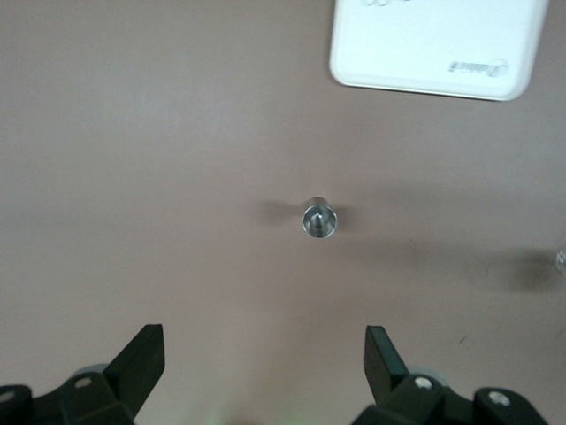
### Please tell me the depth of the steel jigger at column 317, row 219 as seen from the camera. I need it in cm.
The steel jigger at column 317, row 219 sits about 48.8 centimetres away.

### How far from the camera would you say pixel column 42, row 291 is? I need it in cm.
The depth is 63.7 centimetres.

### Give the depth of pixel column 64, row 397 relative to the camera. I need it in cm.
It's about 9.9 centimetres away.

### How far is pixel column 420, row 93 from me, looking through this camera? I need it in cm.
Roughly 54.7 centimetres from the viewpoint.

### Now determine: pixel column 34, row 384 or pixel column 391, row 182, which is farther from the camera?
Pixel column 34, row 384 is deeper.

